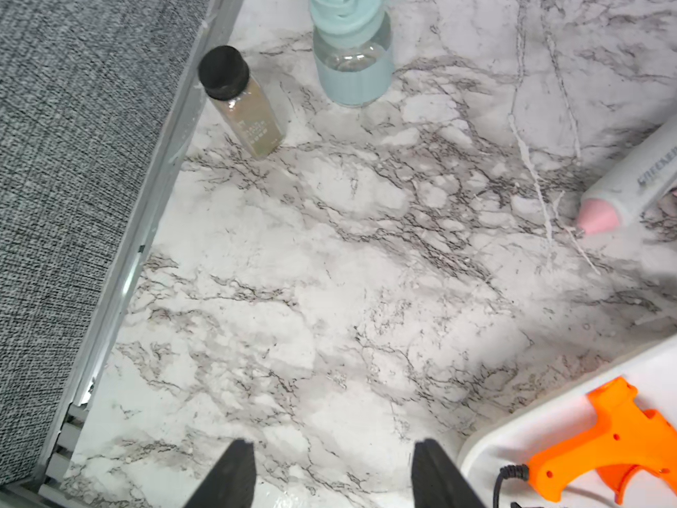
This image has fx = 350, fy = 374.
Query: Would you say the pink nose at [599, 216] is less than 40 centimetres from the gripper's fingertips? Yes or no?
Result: Yes
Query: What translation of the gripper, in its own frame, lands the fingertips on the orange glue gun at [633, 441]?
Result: Right by 22.5 centimetres, then down by 13.7 centimetres, then forward by 10.7 centimetres
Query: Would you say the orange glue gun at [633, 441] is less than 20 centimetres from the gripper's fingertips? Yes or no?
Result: No
